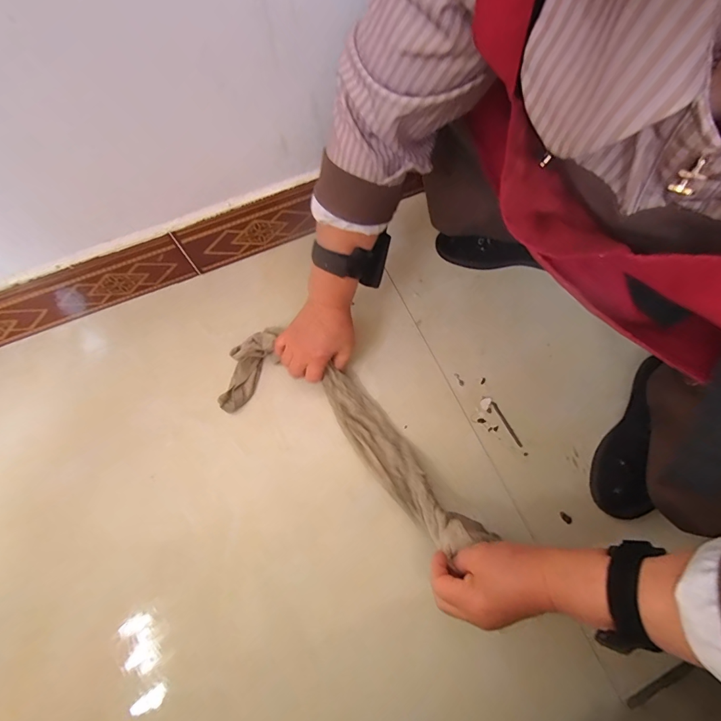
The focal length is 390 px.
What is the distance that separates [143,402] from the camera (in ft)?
1.83

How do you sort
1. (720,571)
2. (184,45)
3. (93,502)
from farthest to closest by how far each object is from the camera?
(93,502)
(184,45)
(720,571)

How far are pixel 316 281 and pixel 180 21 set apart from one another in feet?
0.83

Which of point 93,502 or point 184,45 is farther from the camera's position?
point 93,502

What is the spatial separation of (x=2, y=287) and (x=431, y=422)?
0.60 m

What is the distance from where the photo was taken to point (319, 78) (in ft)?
1.55

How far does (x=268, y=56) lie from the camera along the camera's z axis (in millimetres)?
414

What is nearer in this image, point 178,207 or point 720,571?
point 720,571

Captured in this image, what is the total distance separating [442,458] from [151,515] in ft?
1.27

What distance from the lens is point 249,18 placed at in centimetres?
37.1

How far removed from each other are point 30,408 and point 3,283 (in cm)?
17.9

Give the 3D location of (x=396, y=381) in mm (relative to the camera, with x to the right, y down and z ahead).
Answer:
(51, 31, 560)

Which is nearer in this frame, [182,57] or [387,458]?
[182,57]

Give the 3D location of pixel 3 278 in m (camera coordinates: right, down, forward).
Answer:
(-0.461, -0.106, 0.502)

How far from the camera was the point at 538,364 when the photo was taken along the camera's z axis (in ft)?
1.81

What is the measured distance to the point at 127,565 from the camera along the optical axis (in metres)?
0.48

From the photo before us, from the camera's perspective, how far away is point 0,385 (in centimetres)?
57.9

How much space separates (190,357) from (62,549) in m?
0.29

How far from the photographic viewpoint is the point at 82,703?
429mm

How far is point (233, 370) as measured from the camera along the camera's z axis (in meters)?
0.56

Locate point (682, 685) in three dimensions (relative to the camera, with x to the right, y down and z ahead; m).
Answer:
(0.284, 0.287, 0.343)

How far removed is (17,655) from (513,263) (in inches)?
32.16

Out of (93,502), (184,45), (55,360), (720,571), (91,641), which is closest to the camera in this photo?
(720,571)
